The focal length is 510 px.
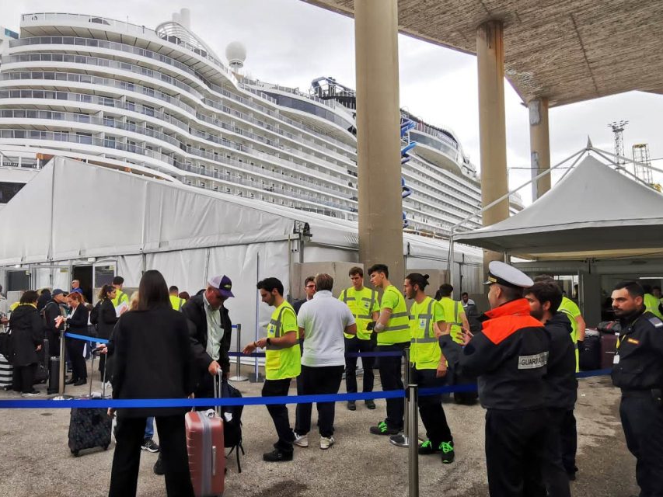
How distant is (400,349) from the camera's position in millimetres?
5889

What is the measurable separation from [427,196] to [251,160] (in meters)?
26.3

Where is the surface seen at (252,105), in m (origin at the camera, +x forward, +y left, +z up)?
(48.43, 7.75, 13.85)

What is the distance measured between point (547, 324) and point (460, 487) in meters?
1.48

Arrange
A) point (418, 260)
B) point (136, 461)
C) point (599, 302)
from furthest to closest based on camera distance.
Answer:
point (599, 302), point (418, 260), point (136, 461)

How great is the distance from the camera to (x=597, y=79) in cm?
2301

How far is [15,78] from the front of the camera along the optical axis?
37.6m

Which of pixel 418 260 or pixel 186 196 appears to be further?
pixel 418 260

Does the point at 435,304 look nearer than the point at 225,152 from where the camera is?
Yes

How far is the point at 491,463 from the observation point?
2976 millimetres

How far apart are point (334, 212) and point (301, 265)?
1816 inches

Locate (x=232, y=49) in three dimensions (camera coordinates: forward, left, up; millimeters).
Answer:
(55039, 11052, 21961)

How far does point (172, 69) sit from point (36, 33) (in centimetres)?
1089

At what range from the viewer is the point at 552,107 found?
996 inches

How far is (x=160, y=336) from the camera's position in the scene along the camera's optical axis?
305cm

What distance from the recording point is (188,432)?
3271 mm

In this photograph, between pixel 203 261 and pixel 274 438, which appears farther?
pixel 203 261

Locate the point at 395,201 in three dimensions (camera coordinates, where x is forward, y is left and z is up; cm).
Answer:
(1020, -124, 93)

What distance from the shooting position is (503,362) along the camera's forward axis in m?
2.87

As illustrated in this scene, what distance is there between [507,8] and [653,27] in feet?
18.9

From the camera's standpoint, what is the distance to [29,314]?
700cm

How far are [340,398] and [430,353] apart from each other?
160 cm

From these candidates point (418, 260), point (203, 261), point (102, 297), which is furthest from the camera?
point (418, 260)
